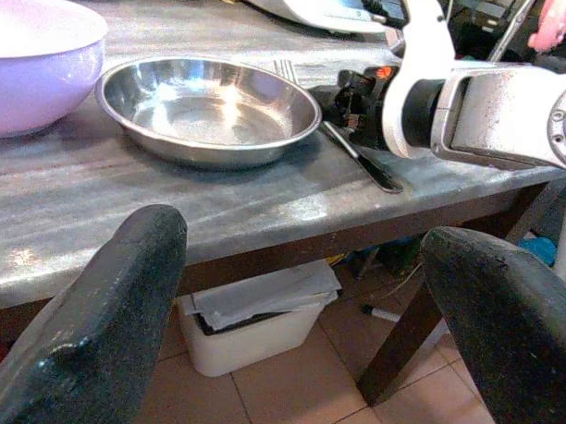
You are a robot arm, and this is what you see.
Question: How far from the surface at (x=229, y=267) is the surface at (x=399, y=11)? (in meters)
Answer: I'd say 0.203 meters.

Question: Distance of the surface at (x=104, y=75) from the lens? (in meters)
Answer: It's about 0.249 meters away.

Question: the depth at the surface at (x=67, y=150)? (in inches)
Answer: 9.2 inches from the camera.

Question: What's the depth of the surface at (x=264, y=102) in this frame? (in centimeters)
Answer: Looks like 31.8 centimeters.

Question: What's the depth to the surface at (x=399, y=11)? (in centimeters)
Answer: Approximately 25.1 centimeters.

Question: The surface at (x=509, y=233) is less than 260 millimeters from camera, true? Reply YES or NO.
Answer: NO

